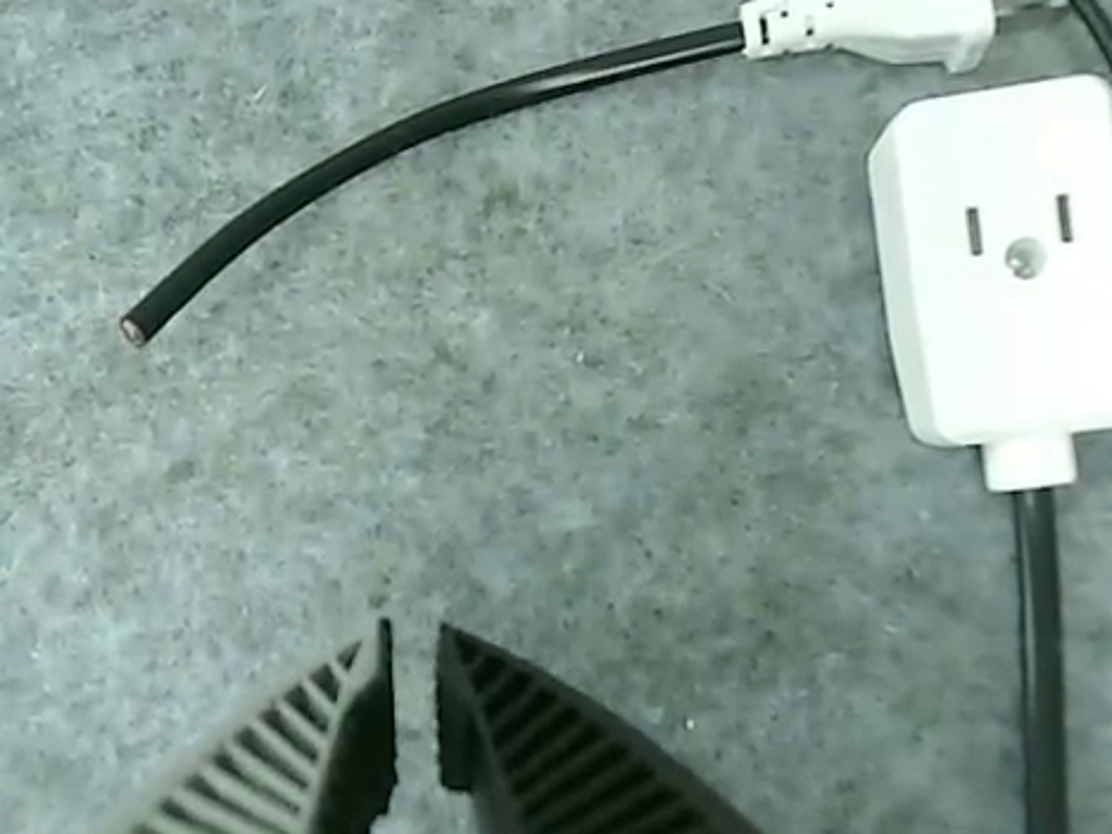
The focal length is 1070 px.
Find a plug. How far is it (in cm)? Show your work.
Location: (1001, 212)
Endpoints: (986, 92), (1036, 485)
Span in the image = sqrt((1036 - 986)^2 + (485 - 92)^2) = 396 px
True span: about 5.7 cm
Depth = focal length * true span / span in the image = 1070 * 5.7 / 396 = 15.4 cm
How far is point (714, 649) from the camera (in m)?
0.164
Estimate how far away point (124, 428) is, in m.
0.189
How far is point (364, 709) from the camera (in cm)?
11.3
